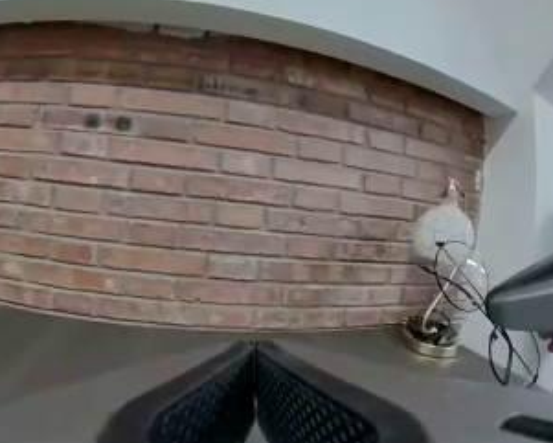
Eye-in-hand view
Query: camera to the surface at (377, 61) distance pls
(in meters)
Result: That's 0.590 m.
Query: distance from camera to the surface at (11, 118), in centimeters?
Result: Depth: 45.5 cm.
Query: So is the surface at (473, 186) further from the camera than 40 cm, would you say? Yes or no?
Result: Yes
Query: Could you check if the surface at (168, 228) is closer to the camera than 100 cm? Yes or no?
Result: Yes
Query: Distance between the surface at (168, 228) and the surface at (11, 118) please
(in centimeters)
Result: Looks like 46.4 cm.
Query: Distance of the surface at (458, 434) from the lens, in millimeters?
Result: I'd estimate 328 mm.
